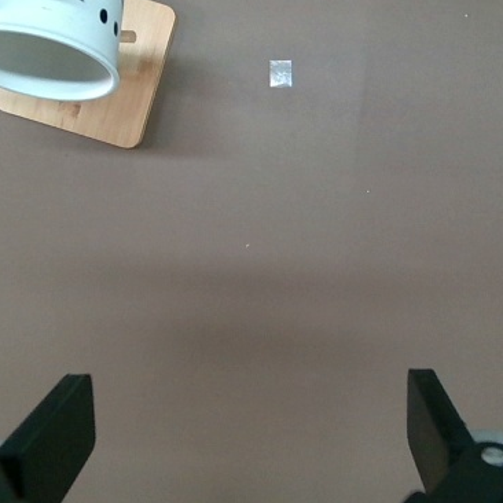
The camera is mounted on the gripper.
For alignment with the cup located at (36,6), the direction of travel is left.
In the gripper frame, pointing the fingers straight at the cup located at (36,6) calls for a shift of 12.6 cm left and 14.7 cm up.
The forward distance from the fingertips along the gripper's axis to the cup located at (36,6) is 13.7 cm.
